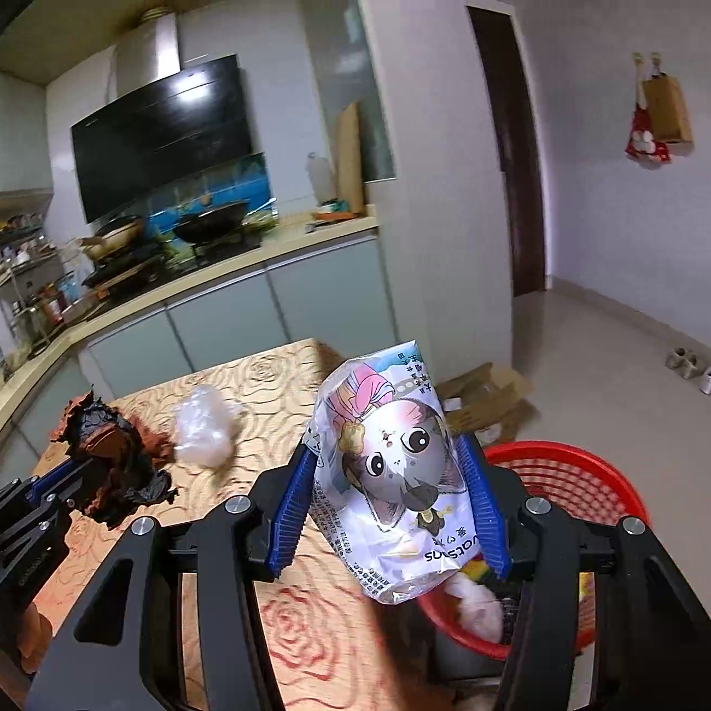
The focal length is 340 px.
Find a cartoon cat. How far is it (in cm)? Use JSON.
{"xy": [392, 465], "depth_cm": 9.8}
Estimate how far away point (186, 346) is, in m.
0.982
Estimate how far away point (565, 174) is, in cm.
166.6
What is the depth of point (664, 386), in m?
1.141
